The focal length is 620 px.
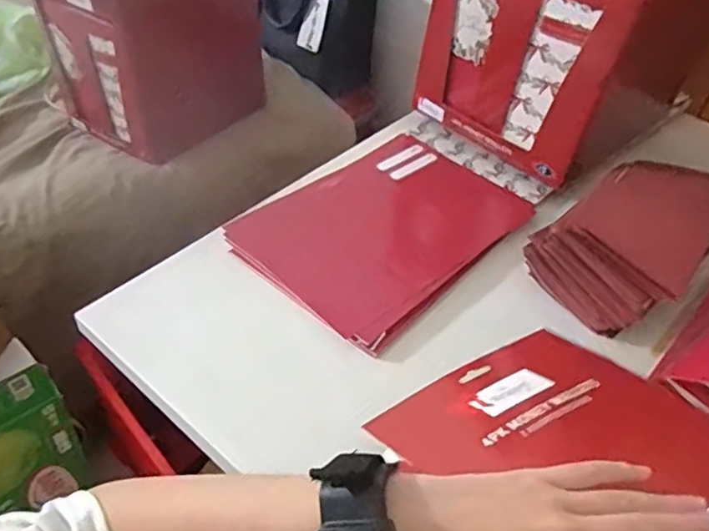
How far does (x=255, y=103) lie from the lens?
3.199 feet

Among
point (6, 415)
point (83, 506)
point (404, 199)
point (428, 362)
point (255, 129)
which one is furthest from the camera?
point (255, 129)

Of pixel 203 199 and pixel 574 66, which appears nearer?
pixel 574 66

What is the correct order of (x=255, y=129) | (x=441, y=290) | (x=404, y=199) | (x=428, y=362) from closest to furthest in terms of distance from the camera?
(x=428, y=362)
(x=441, y=290)
(x=404, y=199)
(x=255, y=129)

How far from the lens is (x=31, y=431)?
0.660 meters

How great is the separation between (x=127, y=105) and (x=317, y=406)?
1.735ft

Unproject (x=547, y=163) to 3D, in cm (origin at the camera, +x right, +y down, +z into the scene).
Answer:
(19.2, -10.0, 65.8)

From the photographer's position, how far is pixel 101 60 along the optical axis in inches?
31.00

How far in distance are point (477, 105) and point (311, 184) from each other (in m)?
0.233

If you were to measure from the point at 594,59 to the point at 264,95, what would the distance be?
1.756 ft

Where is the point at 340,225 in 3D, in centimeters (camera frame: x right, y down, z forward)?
(-1.7, -4.1, 68.7)

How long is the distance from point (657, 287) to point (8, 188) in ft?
2.387

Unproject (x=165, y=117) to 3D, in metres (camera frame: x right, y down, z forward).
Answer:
(-0.275, -0.211, 0.897)

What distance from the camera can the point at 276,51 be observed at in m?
1.098

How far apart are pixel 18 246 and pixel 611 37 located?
0.653 metres

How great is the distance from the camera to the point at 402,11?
1.066 m

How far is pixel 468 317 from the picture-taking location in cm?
54.4

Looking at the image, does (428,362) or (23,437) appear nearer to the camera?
(428,362)

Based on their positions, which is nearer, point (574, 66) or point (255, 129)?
point (574, 66)

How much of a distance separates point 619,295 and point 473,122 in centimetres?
27.3

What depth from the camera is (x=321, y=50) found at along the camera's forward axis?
3.540 ft

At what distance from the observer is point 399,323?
1.743 feet

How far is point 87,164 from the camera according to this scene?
82.4 centimetres
